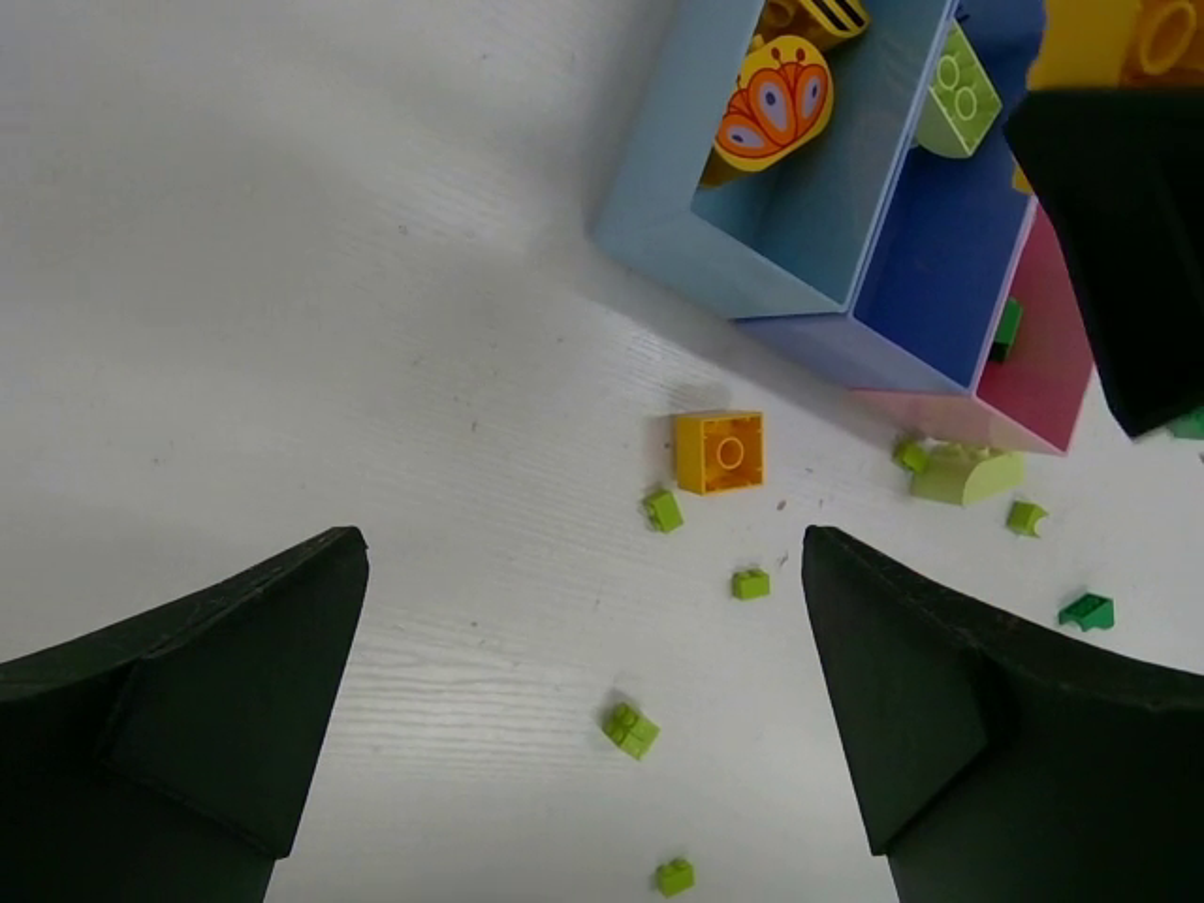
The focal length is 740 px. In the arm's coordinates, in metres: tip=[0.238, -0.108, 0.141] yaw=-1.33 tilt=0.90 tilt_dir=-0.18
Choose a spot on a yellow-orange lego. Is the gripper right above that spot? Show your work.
Yellow-orange lego: pixel (721, 443)
Spot straight below the gripper: (422, 476)
Gap right in the image ≈ 0.118 m
Gap up in the image ≈ 0.009 m
Image right, in the arm's axes = (cos(yaw), sin(yaw)) = (cos(-1.33), sin(-1.33)) = (0.238, -0.971)
Image up, in the arm's axes = (-sin(yaw), cos(yaw)) = (0.971, 0.238)
Move = gap right × image right + gap up × image up = 0.118 × (0.238, -0.971) + 0.009 × (0.971, 0.238) = (0.037, -0.112) m
Goal = tip + move = (0.238, -0.108) + (0.037, -0.112) = (0.275, -0.220) m
Distance to move = √(0.037² + (-0.112)²) = 0.118 m
Lined up (within 0.02 m)? 0.118 ≥ 0.02, so no
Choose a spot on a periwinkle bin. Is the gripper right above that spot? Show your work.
Periwinkle bin: pixel (809, 262)
Spot straight below the gripper: (422, 476)
Gap right in the image ≈ 0.137 m
Gap up in the image ≈ 0.079 m
Image right, in the arm's axes = (cos(yaw), sin(yaw)) = (cos(-1.33), sin(-1.33)) = (0.238, -0.971)
Image up, in the arm's axes = (-sin(yaw), cos(yaw)) = (0.971, 0.238)
Move = gap right × image right + gap up × image up = 0.137 × (0.238, -0.971) + 0.079 × (0.971, 0.238) = (0.109, -0.114) m
Goal = tip + move = (0.238, -0.108) + (0.109, -0.114) = (0.347, -0.222) m
Distance to move = √(0.109² + (-0.114)²) = 0.158 m
Lined up (within 0.02 m)? 0.158 ≥ 0.02, so no
